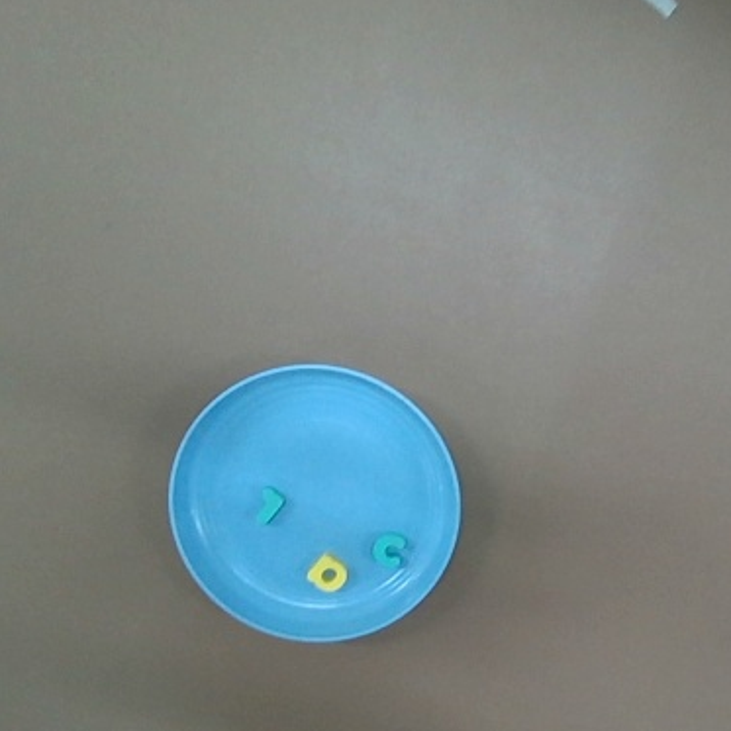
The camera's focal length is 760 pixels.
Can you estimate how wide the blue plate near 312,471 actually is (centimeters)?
19.8 centimeters
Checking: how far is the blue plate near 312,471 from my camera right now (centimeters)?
53.7 centimeters
